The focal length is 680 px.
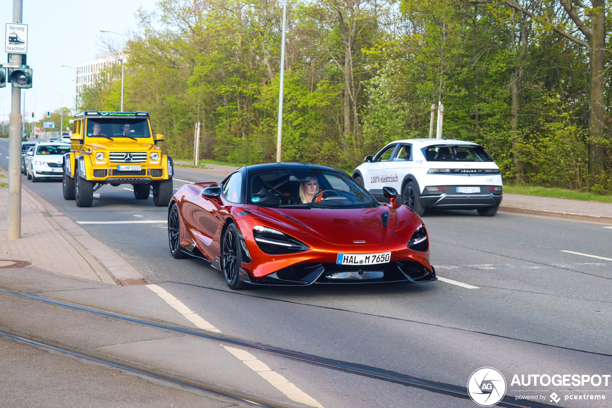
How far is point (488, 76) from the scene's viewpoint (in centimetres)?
2791

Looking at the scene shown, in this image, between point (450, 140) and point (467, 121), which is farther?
point (467, 121)

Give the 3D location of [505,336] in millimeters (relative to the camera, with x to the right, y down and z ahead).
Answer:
(1580, 1051, 5387)

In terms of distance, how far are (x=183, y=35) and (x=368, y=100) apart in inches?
912

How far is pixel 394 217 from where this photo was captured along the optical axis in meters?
7.19

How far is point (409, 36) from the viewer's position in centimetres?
2680

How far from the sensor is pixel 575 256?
389 inches

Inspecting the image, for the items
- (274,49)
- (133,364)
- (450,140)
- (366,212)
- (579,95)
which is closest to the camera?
(133,364)

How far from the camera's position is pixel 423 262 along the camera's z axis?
6906 mm

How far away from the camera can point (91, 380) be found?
4281 mm

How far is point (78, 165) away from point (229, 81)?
36.7 metres

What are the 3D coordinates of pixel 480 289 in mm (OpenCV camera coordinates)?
(1880, 925, 7332)

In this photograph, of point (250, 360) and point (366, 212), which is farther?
point (366, 212)

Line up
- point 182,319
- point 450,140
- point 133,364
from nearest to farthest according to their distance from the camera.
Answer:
point 133,364 → point 182,319 → point 450,140

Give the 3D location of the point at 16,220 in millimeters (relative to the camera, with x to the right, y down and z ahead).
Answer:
(-4365, 248, 10219)

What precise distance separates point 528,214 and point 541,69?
1229 cm

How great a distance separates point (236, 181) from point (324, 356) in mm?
3519

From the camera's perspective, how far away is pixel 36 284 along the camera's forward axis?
723 centimetres

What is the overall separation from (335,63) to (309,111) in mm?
3635

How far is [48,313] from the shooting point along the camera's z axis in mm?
6066

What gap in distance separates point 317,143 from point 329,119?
1968mm

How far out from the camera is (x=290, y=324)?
18.8 feet
